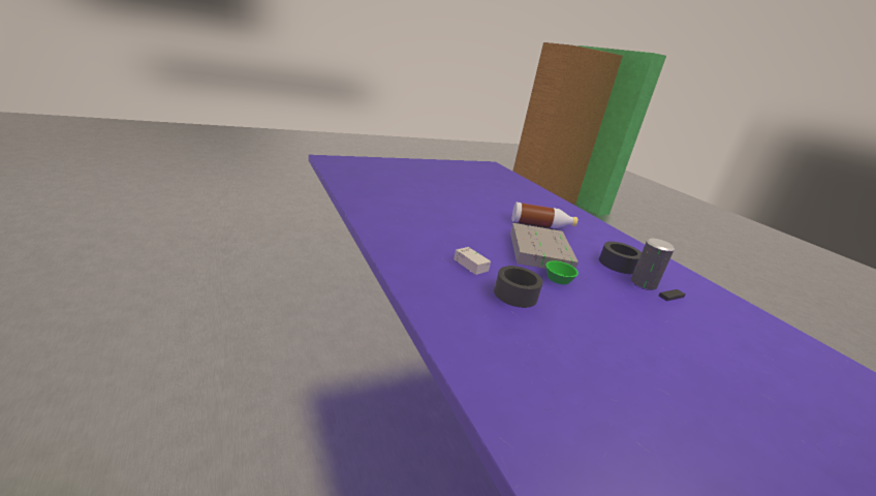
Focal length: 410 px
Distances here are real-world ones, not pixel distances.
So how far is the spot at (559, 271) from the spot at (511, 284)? About 10 inches
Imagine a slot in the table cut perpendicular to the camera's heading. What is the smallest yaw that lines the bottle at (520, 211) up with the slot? About 3°
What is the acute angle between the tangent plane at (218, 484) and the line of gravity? About 90°
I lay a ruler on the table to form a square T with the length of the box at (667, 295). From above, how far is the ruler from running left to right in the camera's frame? About 59°
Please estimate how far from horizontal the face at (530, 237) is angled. About 0°
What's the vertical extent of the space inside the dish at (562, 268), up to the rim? About 1 inch
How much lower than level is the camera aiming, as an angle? About 26°
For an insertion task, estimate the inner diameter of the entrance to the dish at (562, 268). About 3 inches
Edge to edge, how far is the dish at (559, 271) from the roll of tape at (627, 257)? About 6 inches
